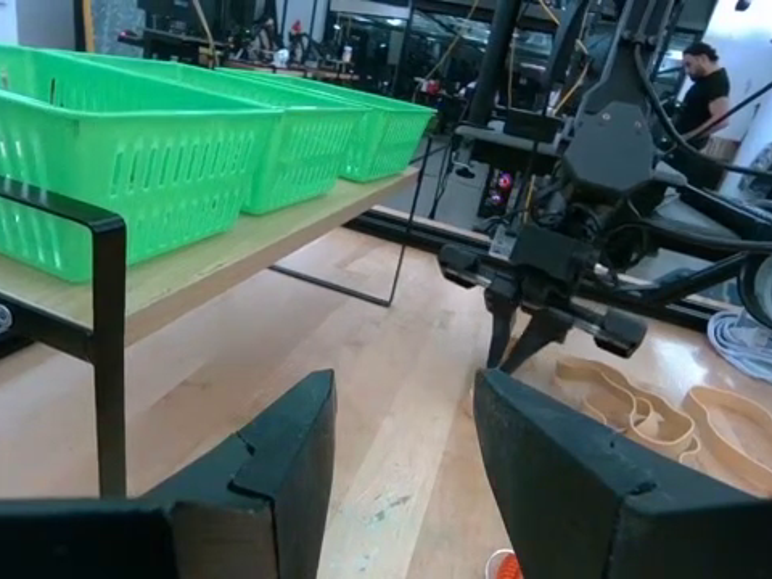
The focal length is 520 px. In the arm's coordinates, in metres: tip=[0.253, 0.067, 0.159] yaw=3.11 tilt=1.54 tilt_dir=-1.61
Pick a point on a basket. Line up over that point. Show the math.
Basket: pixel (36, 119)
Going straight down, the gripper lands: below the picture
Error right in the picture ≈ -0.105 m
Error up in the picture ≈ 0.051 m
Picture right, in the arm's axes = (cos(yaw), sin(yaw)) = (cos(3.11), sin(3.11)) = (-1.000, 0.032)
Picture up, in the arm's axes = (-sin(yaw), cos(yaw)) = (-0.032, -1.000)
Move = error right · picture right + error up · picture up = -0.105 · (-1.000, 0.032) + 0.051 · (-0.032, -1.000) = (0.103, -0.054) m
Goal = tip + move = (0.253, 0.067) + (0.103, -0.054) = (0.356, 0.013) m
Length of the move = √(0.103² + (-0.054)²) = 0.116 m
Lined up before moving (within 0.02 m)? 0.116 ≥ 0.02, so no
